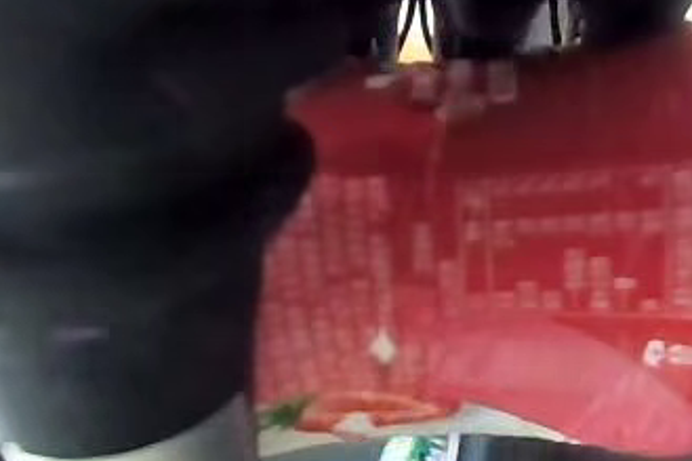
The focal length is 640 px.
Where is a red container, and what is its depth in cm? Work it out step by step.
Pixel: (531, 243)
Opposite edges: (517, 435), (521, 58)
Size in the image = √((521 − 517)² + (435 − 58)²) = 377 px
Physical size ≈ 5.3 cm
Distance from the camera = focal length × physical size ÷ size in the image = 640 × 5.3 ÷ 377 = 9.0 cm
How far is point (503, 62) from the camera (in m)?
0.087
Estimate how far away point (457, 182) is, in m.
0.084
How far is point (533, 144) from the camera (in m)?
0.084
